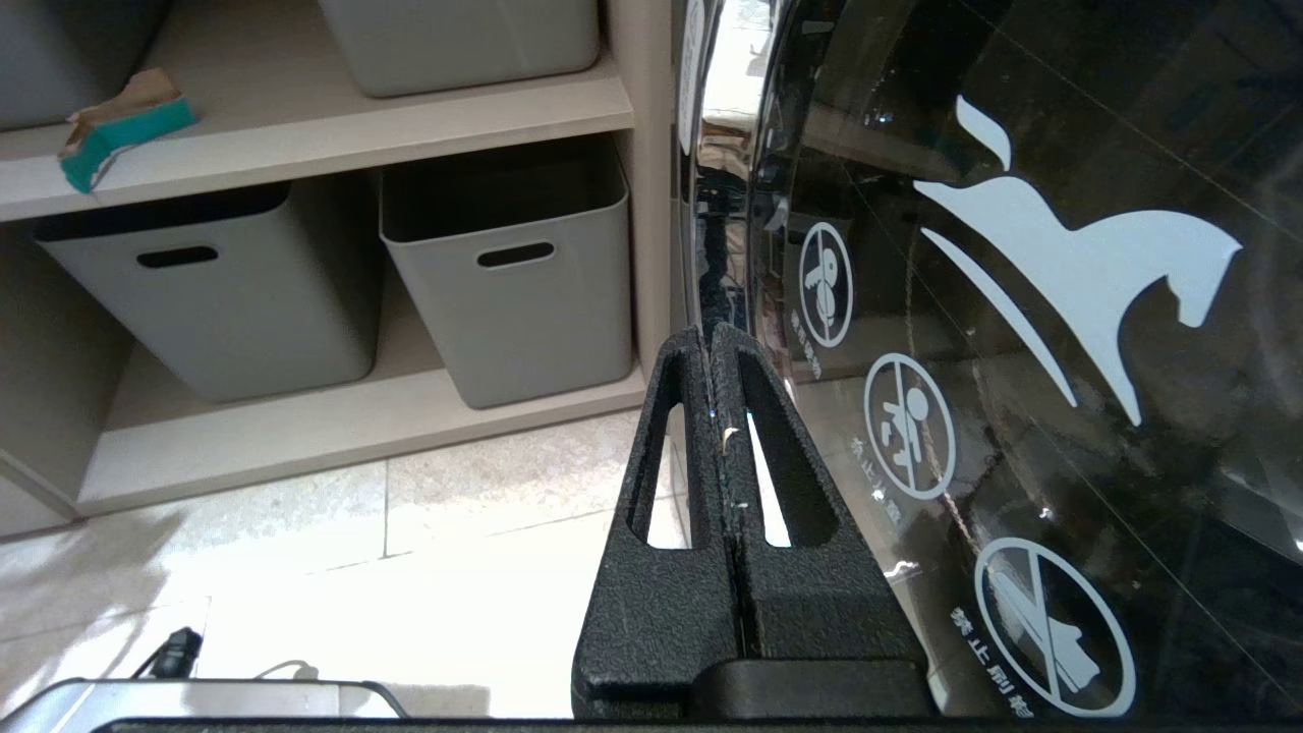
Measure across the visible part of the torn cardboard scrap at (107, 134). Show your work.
Actual size ≈ 11.2 cm
Opposite edges: (61, 166), (177, 89)
Size in pixels = √((177 − 61)² + (166 − 89)²) = 139 px
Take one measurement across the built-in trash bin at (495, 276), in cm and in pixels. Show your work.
Actual size ≈ 23.5 cm
Opposite edges: (410, 290), (628, 256)
Size in pixels = √((628 − 410)² + (290 − 256)²) = 221 px
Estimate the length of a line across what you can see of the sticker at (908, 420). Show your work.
Actual size ≈ 5.1 cm
Opposite edges: (893, 353), (926, 498)
Size in pixels = √((926 − 893)² + (498 − 353)²) = 149 px
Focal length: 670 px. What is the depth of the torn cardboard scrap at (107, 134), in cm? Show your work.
Depth = focal length × actual size ÷ size in pixels = 670 × 11.2 ÷ 139 = 54.0 cm
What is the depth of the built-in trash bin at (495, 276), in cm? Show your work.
Depth = focal length × actual size ÷ size in pixels = 670 × 23.5 ÷ 221 = 71.2 cm
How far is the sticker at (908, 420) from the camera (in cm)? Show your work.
Depth = focal length × actual size ÷ size in pixels = 670 × 5.1 ÷ 149 = 22.9 cm
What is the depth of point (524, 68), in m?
0.62
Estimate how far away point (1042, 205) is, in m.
0.16
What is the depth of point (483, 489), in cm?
85.4
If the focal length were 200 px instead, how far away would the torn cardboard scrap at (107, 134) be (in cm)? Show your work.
Depth = focal length × actual size ÷ size in pixels = 200 × 11.2 ÷ 139 = 16.1 cm
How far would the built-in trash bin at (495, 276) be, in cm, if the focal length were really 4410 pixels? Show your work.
Depth = focal length × actual size ÷ size in pixels = 4410 × 23.5 ÷ 221 = 468.9 cm
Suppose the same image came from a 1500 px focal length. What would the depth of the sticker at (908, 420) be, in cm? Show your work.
Depth = focal length × actual size ÷ size in pixels = 1500 × 5.1 ÷ 149 = 51.3 cm
